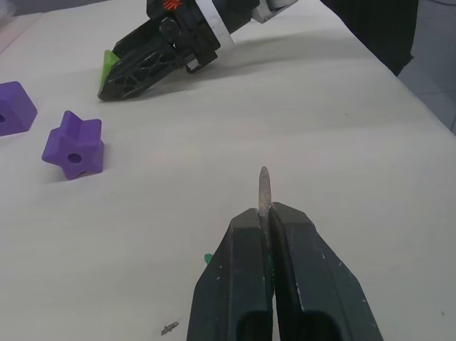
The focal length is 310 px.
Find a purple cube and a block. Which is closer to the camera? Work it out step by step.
Purple cube: at (10, 110), depth ≈ 22.6 cm
Block: at (75, 145), depth ≈ 17.9 cm
Compare the depths: 17.9 < 22.6
Closer: block
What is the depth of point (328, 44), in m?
0.29
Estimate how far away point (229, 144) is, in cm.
19.8
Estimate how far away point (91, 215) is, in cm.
16.8
